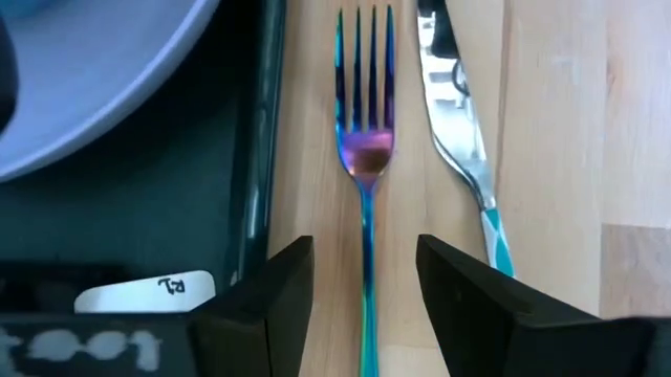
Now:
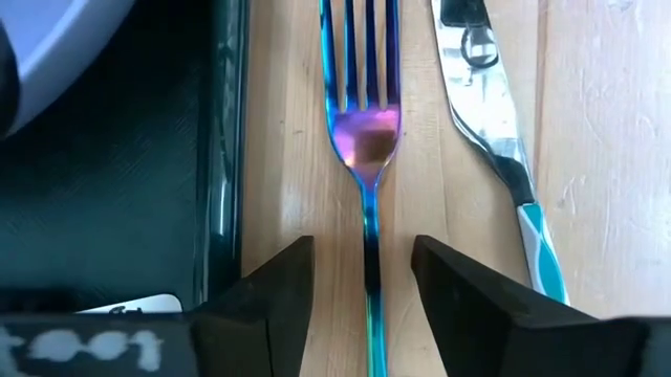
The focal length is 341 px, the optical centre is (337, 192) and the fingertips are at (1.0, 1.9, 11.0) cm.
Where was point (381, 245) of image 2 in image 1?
[375, 238]
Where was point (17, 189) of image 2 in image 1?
[89, 183]
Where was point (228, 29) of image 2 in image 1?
[267, 61]
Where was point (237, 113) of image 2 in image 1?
[271, 133]
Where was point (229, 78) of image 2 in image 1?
[265, 99]
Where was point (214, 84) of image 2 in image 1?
[255, 105]
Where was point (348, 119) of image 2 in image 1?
[353, 138]
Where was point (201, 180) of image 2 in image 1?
[239, 185]
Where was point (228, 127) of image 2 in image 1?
[262, 143]
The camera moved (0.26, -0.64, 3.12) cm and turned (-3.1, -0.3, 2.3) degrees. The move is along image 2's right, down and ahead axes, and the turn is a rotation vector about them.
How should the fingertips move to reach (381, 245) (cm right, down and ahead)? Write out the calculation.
In image 1: (375, 238)
Lens distortion: small
With the camera's turn undone = (375, 238) rotated by (3.1, 0.3, -2.3) degrees = (378, 218)
Parallax in y = 218 - 245 = -27 px
Pixels from centre = 218 - 192 = 26 px
Depth = (focal length × move down - pixels from centre × move ahead) / parallax = (341 × (-0.64) - 26 × 3.12) / (-27) = (-218.24 - 81.12) / (-27) = -299.36 / (-27) = 11.1 cm
Right of the camera = (x - centre x) × depth / focal length = (381 - 337) × 11.1 / 341 = 1.4 cm
Down from the camera = (y - centre y) × depth / focal length = (245 - 192) × 11.1 / 341 = 1.7 cm
Offset = (right, down, depth) - fingertips = (1.4, 1.7, 11.1) - (1.0, 1.9, 11.0) = (0.4, -0.2, 0.1) cm
If I closed now, would that point be between the fingertips? yes
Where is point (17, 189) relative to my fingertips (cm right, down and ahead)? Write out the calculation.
In image 1: (89, 183)
Lens distortion: small
With the camera's turn undone = (89, 183) rotated by (3.1, 0.3, -2.3) degrees = (91, 174)
Parallax in x = 91 - 17 = 74 px
Pixels from centre = 91 - 337 = -246 px
Depth = (focal length × move right - pixels from centre × move ahead) / parallax = (341 × 0.26 - (-246) × 3.12) / 74 = (88.66 - (-767.52)) / 74 = 856.18 / 74 = 11.6 cm
Right of the camera ≈ -11.1 cm
Down from the camera ≈ -0.1 cm
Offset = (right, down, depth) - fingertips = (-11.1, -0.1, 11.6) - (1.0, 1.9, 11.0) = (-12.1, -2.0, 0.6) cm
If I closed now, would that point be between the fingertips? no
